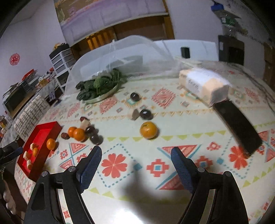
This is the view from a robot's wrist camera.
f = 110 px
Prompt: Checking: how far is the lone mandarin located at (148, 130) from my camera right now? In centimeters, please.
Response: 19.1 cm

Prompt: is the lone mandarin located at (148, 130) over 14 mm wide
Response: yes

